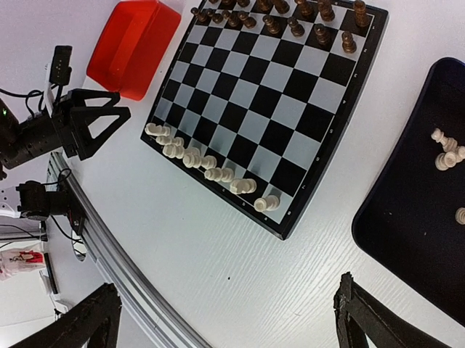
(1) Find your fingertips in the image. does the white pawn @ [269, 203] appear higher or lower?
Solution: In the image, the white pawn @ [269, 203] appears higher than the fingertips.
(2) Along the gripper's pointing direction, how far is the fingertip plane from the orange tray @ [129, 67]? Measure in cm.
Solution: 34.9 centimetres from the fingertips.
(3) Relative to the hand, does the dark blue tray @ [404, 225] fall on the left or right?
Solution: Right.
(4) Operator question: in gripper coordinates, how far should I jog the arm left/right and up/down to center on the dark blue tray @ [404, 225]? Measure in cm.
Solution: Shift 17.6 centimetres to the right and 4.5 centimetres down.
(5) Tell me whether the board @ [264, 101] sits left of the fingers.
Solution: no
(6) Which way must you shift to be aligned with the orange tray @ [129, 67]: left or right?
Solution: Left for the orange tray @ [129, 67].
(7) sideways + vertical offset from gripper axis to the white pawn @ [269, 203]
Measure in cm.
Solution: The alignment correction needed for the white pawn @ [269, 203] in the tool frame is 4.5 centimetres to the right and 4.9 centimetres down.
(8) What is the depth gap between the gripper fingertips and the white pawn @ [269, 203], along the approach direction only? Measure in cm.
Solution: About 14.9 centimetres, forward only.
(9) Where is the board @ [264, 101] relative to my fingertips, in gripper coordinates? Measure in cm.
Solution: The TCP reaches the board @ [264, 101] after a tool-frame translation of 4.5 centimetres to the right, 4.1 centimetres up and 22.3 centimetres forward.
